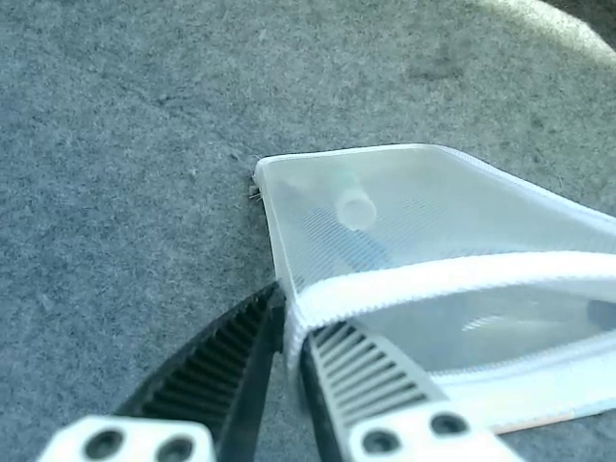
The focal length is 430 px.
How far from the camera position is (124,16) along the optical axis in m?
0.311

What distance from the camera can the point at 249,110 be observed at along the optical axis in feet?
0.983

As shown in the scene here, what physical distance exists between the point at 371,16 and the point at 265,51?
0.080 meters

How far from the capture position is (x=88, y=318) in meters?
0.277

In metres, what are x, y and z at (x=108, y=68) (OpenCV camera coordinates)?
(-0.138, -0.113, 0.304)

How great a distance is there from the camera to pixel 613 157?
296mm

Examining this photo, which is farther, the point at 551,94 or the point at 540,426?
the point at 551,94

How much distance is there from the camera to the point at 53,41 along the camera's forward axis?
30.7 cm

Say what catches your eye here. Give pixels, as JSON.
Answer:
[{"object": "blue pen", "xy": [355, 236]}]

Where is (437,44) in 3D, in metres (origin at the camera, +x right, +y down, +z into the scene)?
(0.093, -0.132, 0.309)

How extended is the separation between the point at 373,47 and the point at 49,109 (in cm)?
22.8

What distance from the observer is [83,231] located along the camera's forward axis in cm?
28.6

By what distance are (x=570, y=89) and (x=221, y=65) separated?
24.4cm

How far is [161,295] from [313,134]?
146 mm

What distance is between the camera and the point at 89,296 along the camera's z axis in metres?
0.279

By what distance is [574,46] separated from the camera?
1.018ft
